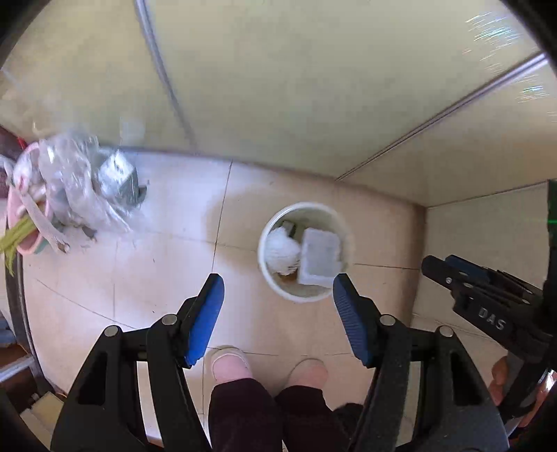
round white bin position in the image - [270, 275]
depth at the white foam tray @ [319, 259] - 383 mm
